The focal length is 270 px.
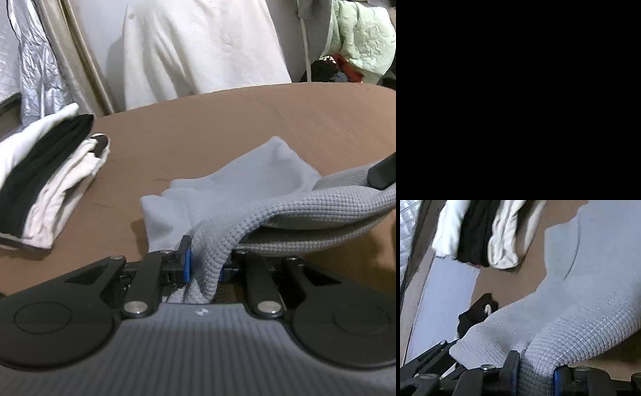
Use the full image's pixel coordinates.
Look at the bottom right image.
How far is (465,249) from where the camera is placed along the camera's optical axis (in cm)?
56.4

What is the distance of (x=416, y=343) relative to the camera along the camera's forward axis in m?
1.32

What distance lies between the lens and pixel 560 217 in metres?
0.48

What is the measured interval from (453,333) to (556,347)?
4.267 feet

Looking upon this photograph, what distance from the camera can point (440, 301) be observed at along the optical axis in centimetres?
130.8

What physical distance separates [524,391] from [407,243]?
3.816 feet

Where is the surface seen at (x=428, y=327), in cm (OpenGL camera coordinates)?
(-46.5, -15.0, -131.9)

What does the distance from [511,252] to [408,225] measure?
2.453 ft

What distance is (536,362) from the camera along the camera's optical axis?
0.391 feet

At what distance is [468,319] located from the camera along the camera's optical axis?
2.546ft

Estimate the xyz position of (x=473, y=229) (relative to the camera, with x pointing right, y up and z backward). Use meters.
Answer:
(-0.099, 0.141, -0.549)

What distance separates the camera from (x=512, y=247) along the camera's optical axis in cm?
55.3

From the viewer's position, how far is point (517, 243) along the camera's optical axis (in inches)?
22.99

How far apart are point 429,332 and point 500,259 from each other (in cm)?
91.0

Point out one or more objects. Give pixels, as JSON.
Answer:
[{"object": "garment", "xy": [639, 261]}]
